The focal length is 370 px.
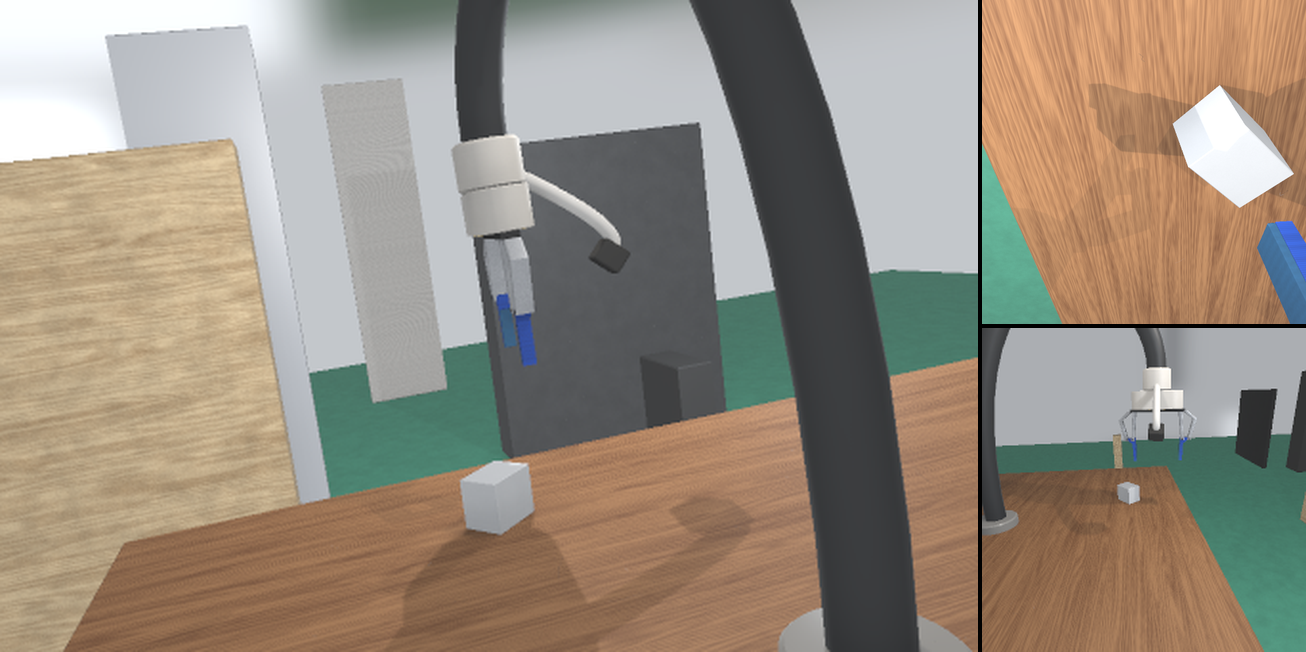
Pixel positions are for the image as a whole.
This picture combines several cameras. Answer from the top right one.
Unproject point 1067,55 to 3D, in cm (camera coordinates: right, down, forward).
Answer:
(-4.2, -5.9, 20.0)

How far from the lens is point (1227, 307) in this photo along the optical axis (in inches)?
15.80

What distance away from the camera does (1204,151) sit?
20.4cm

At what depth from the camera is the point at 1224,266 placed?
1.150 ft

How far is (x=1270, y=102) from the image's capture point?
0.240 meters

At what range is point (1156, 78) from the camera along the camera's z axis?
217 millimetres

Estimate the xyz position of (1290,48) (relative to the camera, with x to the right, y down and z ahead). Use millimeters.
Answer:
(82, -64, 218)

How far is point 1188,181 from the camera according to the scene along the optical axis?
0.274 metres

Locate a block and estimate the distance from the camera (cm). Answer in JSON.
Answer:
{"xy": [1229, 148], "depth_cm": 20.2}

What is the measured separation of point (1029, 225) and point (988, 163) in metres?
0.770

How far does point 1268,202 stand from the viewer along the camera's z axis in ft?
0.987

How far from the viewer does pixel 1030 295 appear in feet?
4.612

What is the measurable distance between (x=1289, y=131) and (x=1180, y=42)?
0.102m

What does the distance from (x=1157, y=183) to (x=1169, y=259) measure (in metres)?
0.095
